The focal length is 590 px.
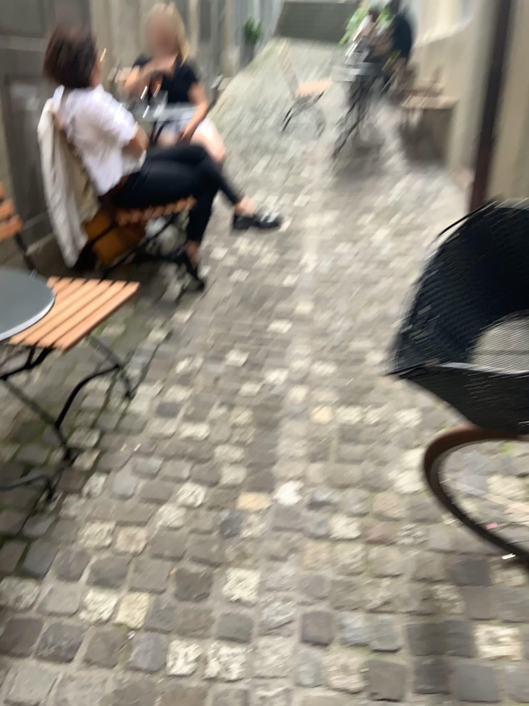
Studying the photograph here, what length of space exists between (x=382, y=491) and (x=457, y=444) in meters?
0.28

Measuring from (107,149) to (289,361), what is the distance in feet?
4.24

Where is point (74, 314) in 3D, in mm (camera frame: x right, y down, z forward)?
(-606, -99, 1895)

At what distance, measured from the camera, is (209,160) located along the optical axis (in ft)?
9.85

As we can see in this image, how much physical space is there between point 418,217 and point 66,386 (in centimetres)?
277

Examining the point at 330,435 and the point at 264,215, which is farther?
the point at 264,215

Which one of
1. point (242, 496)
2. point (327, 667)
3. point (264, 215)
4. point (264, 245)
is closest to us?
point (327, 667)

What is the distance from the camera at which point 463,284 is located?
112cm

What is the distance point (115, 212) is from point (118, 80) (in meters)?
1.07

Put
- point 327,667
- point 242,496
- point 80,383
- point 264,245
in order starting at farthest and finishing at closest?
1. point 264,245
2. point 80,383
3. point 242,496
4. point 327,667

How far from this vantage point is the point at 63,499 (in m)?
1.82

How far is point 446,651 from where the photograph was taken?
1.43 m

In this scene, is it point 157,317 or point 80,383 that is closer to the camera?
point 80,383

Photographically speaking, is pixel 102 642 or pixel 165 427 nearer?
pixel 102 642

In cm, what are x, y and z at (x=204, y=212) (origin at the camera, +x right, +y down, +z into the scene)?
(-30, -68, 302)

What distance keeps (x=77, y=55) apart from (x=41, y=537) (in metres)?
2.04

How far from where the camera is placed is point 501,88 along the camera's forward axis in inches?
136

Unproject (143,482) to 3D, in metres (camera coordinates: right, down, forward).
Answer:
(-0.39, 0.44, 1.90)

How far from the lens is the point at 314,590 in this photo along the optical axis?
158 centimetres

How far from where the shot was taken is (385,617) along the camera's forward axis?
1509 millimetres

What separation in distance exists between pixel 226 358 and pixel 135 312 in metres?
0.60

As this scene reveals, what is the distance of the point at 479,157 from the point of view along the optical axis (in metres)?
3.79

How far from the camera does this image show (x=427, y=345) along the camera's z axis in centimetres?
107
